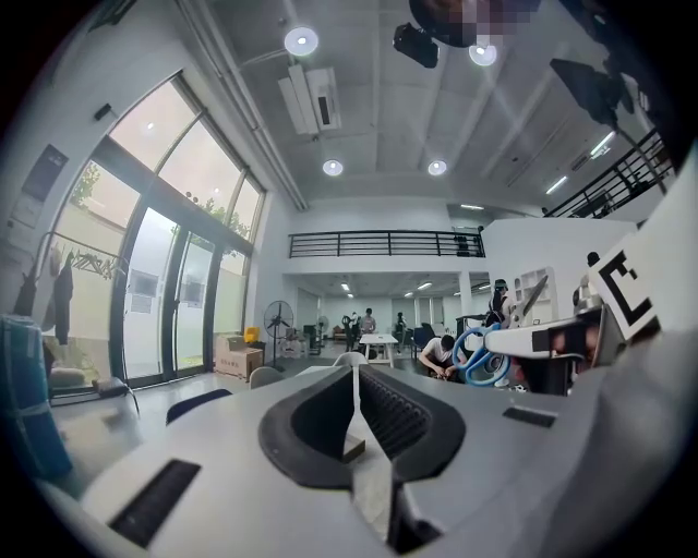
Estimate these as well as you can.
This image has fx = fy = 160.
Looking at this photo, what's the depth of pixel column 371, row 231? No need to be exact. -> 4.3 meters
Looking at this photo, what's the depth of pixel column 233, row 243? No need to be exact. -> 2.8 meters
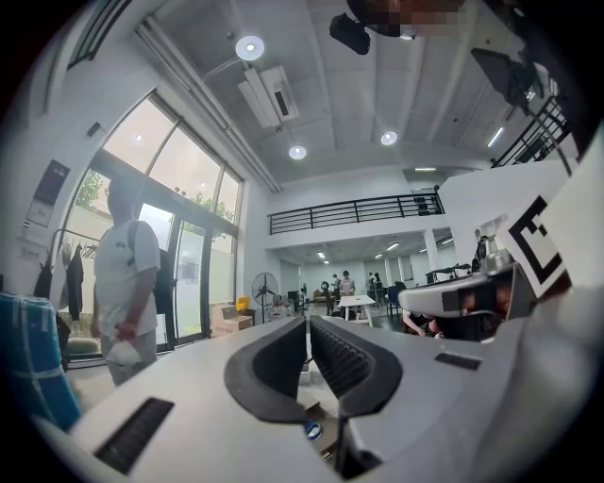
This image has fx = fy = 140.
Looking at this photo, what's the depth of pixel column 190, row 299? No need to be exact. -> 2.1 meters
Looking at this photo, what's the depth of pixel column 198, row 326? No need to be exact. -> 2.1 meters
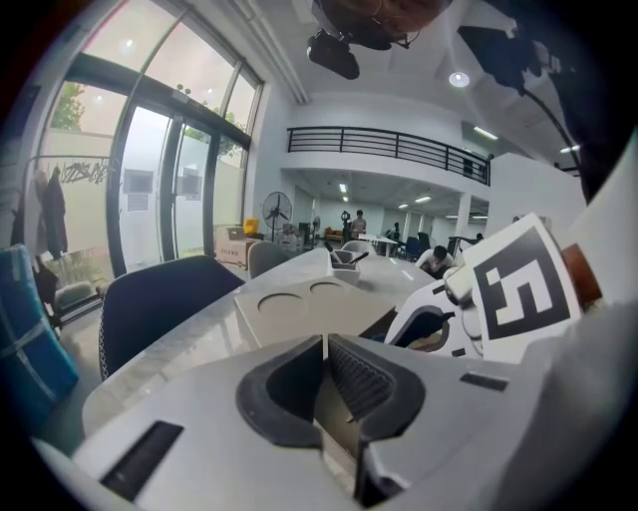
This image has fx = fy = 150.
Looking at this photo, what's the depth of pixel column 215, row 179? No need to be exact. -> 2.2 meters
Looking at this photo, what's the depth of pixel column 290, row 209? No need to be exact. -> 2.9 meters
